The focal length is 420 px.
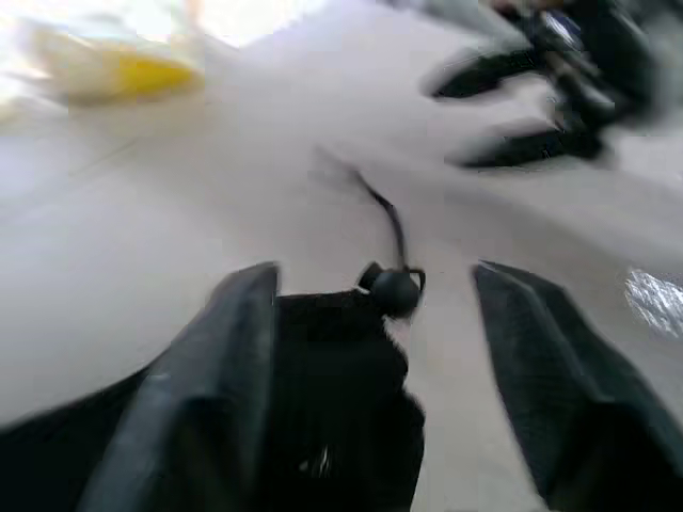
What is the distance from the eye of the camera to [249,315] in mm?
75

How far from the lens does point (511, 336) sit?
0.262ft

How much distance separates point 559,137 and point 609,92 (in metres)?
0.027

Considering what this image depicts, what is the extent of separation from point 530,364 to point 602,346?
1.1cm

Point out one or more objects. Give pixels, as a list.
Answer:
- small round toggle [396, 289]

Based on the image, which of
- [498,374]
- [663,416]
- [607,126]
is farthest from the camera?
[607,126]

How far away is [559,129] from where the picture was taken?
0.198m

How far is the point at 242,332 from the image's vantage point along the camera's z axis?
0.071 m

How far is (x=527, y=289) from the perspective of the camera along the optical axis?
3.14 inches

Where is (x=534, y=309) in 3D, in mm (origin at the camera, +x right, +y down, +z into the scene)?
(34, 9, 74)

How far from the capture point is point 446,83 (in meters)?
0.233

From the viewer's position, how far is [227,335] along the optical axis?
0.068 meters

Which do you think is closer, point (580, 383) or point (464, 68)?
point (580, 383)

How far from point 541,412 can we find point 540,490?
1.5 centimetres

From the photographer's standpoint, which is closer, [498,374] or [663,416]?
[663,416]

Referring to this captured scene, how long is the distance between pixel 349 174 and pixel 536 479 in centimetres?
18.1

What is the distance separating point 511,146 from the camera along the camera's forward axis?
20.7cm

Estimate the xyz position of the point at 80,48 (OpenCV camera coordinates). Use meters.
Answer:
(-0.142, -0.114, 0.226)
